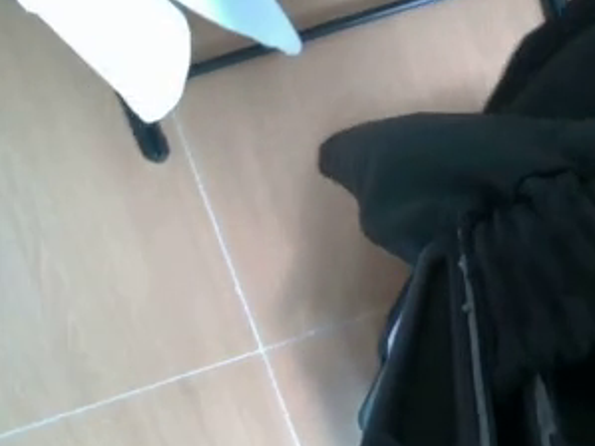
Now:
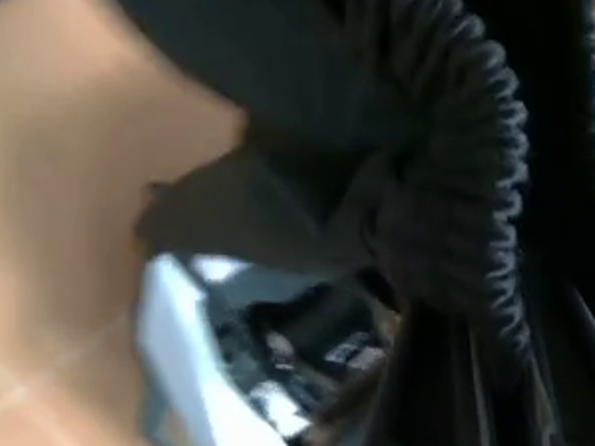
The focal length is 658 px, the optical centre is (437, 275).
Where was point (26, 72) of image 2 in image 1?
[364, 89]
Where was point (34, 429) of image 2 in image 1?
[263, 385]
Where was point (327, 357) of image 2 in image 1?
hidden
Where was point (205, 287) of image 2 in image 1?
hidden
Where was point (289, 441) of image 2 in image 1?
out of view
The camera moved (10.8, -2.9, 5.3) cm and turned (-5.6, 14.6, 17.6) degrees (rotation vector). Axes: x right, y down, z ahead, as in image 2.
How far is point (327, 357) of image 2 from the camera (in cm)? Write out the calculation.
Same point in image 1: hidden, so can't triangulate
Depth: about 100.6 cm
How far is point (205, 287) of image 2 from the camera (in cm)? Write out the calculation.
Same point in image 1: hidden, so can't triangulate
Depth: about 89.2 cm
